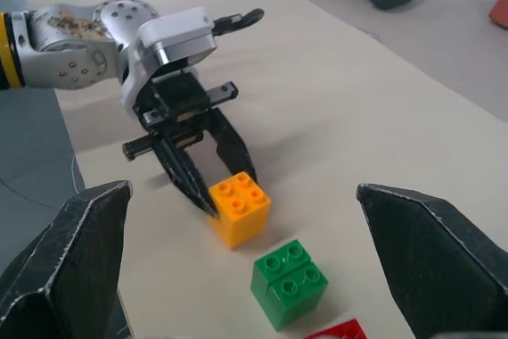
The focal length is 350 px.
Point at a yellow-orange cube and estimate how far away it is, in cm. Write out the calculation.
Pixel: (239, 205)
Edge pixels: (223, 180), (254, 238)
Apparent size = sqrt((254 - 223)^2 + (238 - 180)^2) = 66 px
Real size: about 4.8 cm
Depth = focal length * real size / apparent size = 350 * 4.8 / 66 = 25.5 cm
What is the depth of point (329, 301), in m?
0.222
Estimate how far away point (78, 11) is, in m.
0.284
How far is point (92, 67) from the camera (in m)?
0.283
